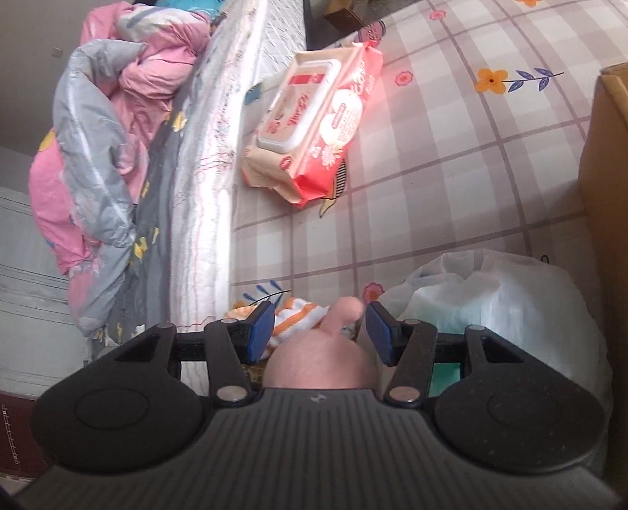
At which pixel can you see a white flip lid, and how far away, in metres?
(299, 106), 0.270 metres

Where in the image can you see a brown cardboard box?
[608,196]

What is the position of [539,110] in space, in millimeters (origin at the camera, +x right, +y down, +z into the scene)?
(174, -102, 166)

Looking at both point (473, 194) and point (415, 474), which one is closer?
point (415, 474)

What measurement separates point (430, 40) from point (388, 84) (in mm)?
73

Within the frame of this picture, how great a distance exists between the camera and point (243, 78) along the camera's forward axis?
461mm

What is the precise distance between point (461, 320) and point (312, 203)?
0.22 meters

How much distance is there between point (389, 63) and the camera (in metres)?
0.28

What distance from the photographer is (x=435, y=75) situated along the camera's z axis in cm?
23.5

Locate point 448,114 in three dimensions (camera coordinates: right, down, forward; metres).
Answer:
(0.112, -0.109, 0.222)

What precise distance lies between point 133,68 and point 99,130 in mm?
226

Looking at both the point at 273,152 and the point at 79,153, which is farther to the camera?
the point at 79,153

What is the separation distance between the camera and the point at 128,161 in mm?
685

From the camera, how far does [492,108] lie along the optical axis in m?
0.19

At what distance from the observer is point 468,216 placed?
0.20 m

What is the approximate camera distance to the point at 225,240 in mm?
380

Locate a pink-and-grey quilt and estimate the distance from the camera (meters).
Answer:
(98, 157), 0.554 meters

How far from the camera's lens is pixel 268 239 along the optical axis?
13.18 inches

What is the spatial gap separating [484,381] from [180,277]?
0.36 metres

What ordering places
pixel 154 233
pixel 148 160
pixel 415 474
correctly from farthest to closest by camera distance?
pixel 148 160 → pixel 154 233 → pixel 415 474
